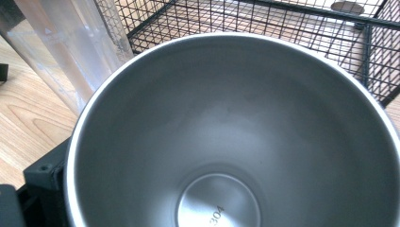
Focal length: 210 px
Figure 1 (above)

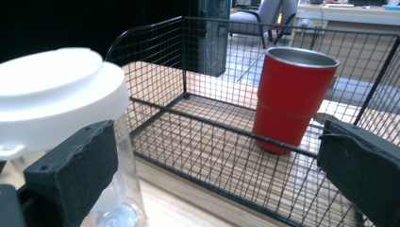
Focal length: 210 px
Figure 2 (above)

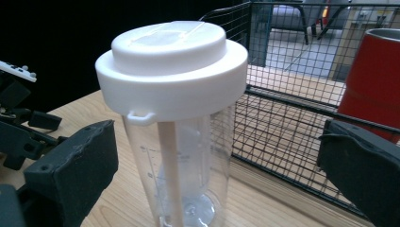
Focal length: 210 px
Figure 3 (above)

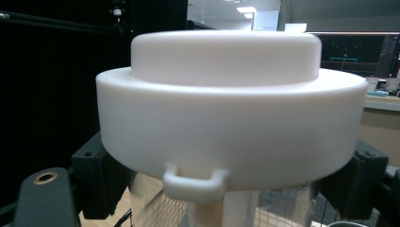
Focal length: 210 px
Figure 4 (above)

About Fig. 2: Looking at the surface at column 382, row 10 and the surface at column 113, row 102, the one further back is the surface at column 382, row 10.
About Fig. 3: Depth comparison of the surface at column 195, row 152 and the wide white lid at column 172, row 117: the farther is the surface at column 195, row 152.
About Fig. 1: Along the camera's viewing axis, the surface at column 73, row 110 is 7 inches out.
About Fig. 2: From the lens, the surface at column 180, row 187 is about 10 inches away.
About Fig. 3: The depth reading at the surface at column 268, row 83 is 18 inches.
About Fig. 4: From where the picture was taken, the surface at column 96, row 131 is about 49 inches away.
